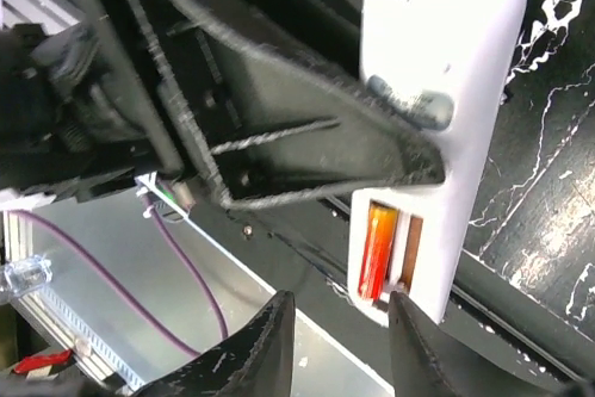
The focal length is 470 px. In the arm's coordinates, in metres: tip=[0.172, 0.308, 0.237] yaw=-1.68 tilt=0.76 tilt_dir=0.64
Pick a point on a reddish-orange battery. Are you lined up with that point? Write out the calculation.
Reddish-orange battery: pixel (383, 218)
Spot straight below the gripper: (398, 264)
Error right in the picture ≈ -0.002 m
Error up in the picture ≈ 0.020 m
Picture right, in the arm's axes = (cos(yaw), sin(yaw)) = (cos(-1.68), sin(-1.68)) = (-0.109, -0.994)
Picture up, in the arm's axes = (-sin(yaw), cos(yaw)) = (0.994, -0.109)
Move = error right × picture right + error up × picture up = -0.002 × (-0.109, -0.994) + 0.020 × (0.994, -0.109) = (0.020, 0.000) m
New position = tip + move = (0.172, 0.308) + (0.020, 0.000) = (0.192, 0.308) m
Distance to move = √(0.020² + 0.000²) = 0.02000 m
Lined up (within 0.02 m)? 0.02000 ≥ 0.02, so no
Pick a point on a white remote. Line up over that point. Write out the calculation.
White remote: pixel (444, 13)
Spot straight below the gripper: (398, 264)
Error right in the picture ≈ 0.024 m
Error up in the picture ≈ 0.083 m
Picture right, in the arm's axes = (cos(yaw), sin(yaw)) = (cos(-1.68), sin(-1.68)) = (-0.109, -0.994)
Picture up, in the arm's axes = (-sin(yaw), cos(yaw)) = (0.994, -0.109)
Move = error right × picture right + error up × picture up = 0.024 × (-0.109, -0.994) + 0.083 × (0.994, -0.109) = (0.080, -0.033) m
New position = tip + move = (0.172, 0.308) + (0.080, -0.033) = (0.252, 0.275) m
Distance to move = √(0.080² + (-0.033)²) = 0.087 m
Lined up already (within 0.02 m)? 0.087 ≥ 0.02, so no
